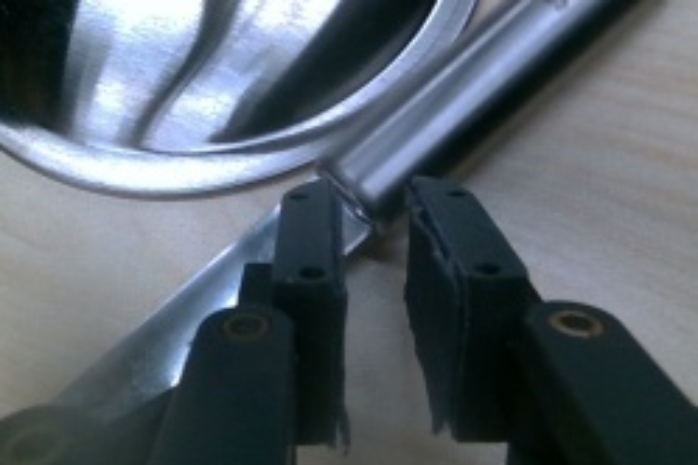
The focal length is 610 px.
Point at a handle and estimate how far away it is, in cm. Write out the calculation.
Pixel: (466, 91)
Edges: (505, 3), (562, 68)
Apparent size = √((562 − 505)² + (68 − 3)²) = 86 px
Physical size ≈ 1.9 cm
Distance = focal length × physical size / apparent size = 610 × 1.9 / 86 = 13.5 cm
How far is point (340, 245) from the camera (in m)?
0.085
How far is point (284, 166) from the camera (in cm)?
13.1
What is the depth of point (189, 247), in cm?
12.9
